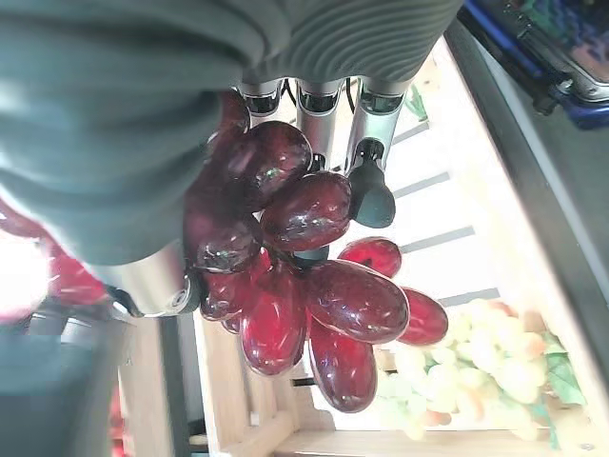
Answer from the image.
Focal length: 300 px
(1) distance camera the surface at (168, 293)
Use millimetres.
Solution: 79 mm
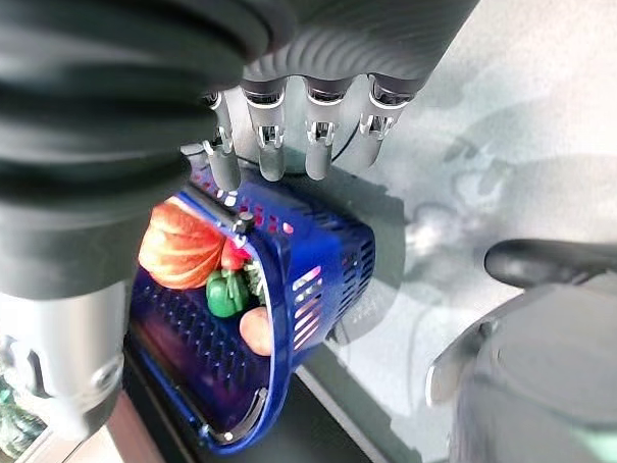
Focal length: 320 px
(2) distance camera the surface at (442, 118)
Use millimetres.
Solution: 542 mm
